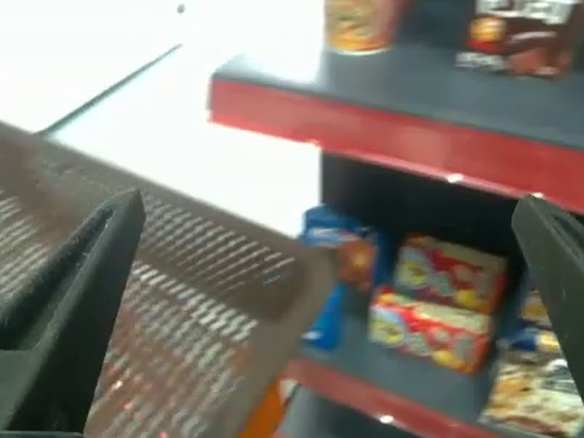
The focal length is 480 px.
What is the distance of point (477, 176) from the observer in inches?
14.21

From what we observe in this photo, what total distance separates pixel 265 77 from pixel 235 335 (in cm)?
21.6

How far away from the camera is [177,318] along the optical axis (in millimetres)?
385

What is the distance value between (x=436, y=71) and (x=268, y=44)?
0.159 m

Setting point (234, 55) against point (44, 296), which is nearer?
point (44, 296)

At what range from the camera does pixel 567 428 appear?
57.5 centimetres

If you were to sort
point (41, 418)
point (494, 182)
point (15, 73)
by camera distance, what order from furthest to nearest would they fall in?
point (15, 73) → point (494, 182) → point (41, 418)

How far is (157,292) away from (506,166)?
29.1 centimetres

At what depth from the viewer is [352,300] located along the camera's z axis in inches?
29.78

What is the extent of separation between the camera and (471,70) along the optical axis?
0.428 metres

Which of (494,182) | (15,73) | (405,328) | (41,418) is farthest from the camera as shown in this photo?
(15,73)

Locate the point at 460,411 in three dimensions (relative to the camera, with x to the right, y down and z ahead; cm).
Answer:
(22.7, 25.7, 63.8)

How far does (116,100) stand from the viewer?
79.65 inches

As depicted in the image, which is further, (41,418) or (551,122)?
(551,122)

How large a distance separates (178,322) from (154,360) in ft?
0.115

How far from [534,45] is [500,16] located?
0.123 feet

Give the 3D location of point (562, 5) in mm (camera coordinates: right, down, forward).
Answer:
(210, -165, 377)

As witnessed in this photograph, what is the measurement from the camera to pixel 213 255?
1.201ft

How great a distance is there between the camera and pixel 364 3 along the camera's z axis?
0.429 m

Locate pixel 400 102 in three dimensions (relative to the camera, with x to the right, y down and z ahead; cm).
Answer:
(8.8, -9.3, 38.7)

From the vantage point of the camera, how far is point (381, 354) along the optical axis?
70.0 cm

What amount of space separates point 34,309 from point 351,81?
1.199ft

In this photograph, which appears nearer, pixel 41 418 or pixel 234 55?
pixel 41 418
